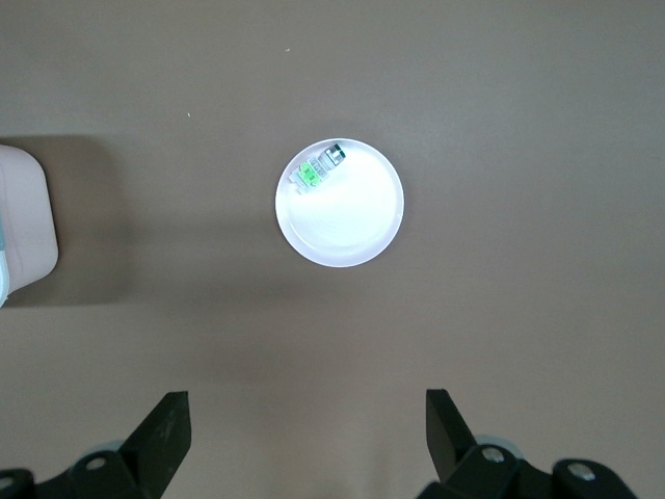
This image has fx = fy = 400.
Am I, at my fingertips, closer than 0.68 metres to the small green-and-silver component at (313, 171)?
yes
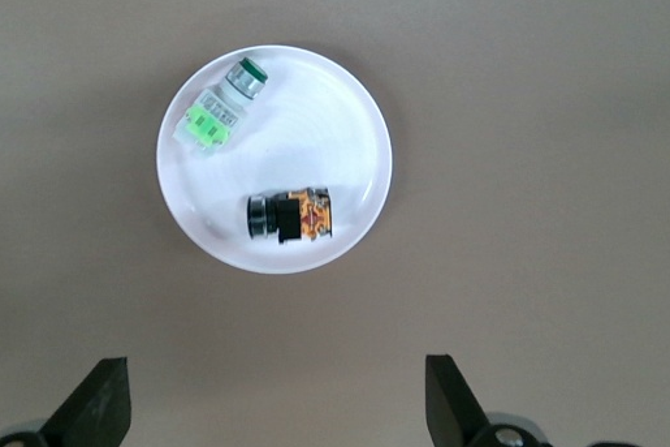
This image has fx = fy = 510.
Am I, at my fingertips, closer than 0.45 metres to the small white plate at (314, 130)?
yes
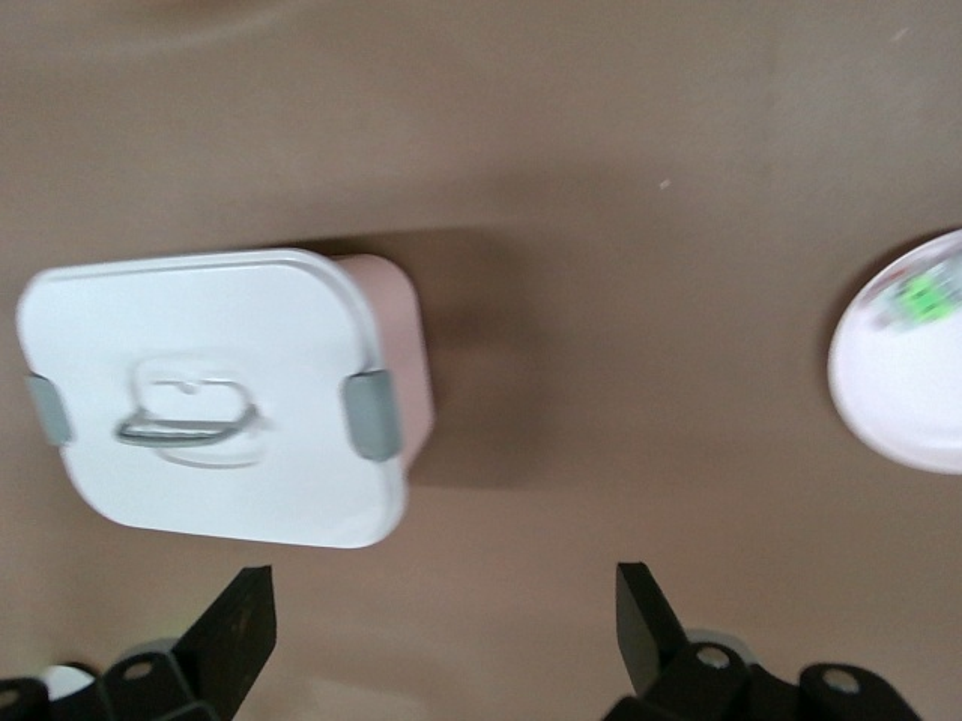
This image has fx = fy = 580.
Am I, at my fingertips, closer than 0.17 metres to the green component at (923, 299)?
no
